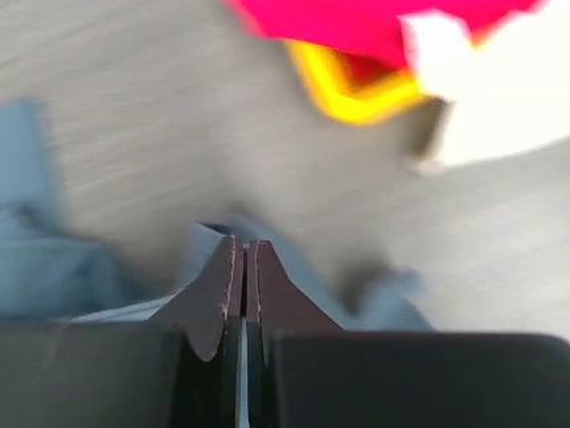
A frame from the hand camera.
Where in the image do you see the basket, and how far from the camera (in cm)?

(351,94), 27 cm

